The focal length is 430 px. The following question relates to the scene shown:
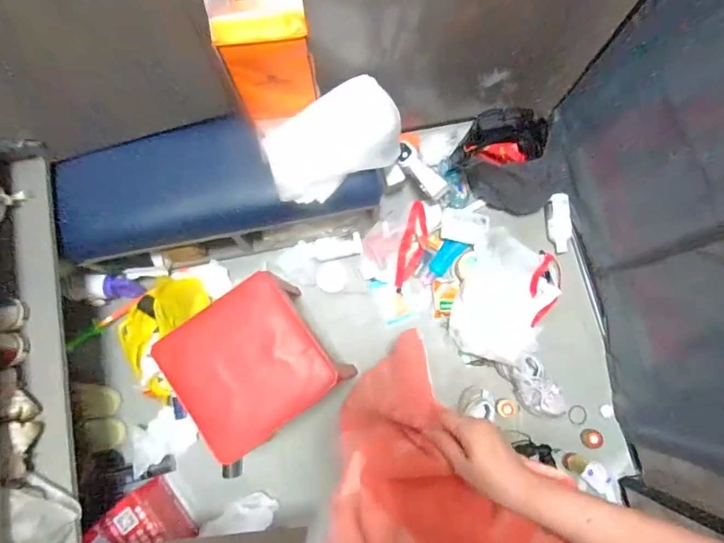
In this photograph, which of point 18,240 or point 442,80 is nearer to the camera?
point 18,240

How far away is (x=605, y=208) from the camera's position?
123.5cm

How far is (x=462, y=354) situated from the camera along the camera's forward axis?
1.274m

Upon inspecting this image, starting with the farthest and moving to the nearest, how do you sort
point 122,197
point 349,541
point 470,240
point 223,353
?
point 470,240, point 122,197, point 223,353, point 349,541

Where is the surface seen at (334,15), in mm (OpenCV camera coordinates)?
(-73, -683, 1158)

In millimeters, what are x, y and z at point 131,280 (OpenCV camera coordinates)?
(-651, 26, 1231)

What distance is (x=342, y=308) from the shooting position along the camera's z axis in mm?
1299

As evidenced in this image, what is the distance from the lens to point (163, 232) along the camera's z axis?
1209 mm

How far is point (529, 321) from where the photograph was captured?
3.988 feet

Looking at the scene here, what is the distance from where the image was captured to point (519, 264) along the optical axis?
4.021ft

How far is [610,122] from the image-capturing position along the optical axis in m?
1.133

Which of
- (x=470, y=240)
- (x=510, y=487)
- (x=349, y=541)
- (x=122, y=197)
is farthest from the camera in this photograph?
(x=470, y=240)

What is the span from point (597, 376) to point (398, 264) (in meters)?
0.672

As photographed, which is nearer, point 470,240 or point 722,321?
point 722,321

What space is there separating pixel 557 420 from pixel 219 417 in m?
0.935

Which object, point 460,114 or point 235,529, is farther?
point 460,114

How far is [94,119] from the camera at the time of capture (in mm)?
1056

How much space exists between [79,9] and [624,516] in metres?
1.314

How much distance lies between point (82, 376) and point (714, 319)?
5.237 ft

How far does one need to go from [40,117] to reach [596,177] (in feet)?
4.586

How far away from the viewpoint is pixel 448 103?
131.8 cm

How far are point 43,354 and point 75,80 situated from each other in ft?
2.042

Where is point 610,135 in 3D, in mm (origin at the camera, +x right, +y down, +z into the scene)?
(656, -358, 1145)
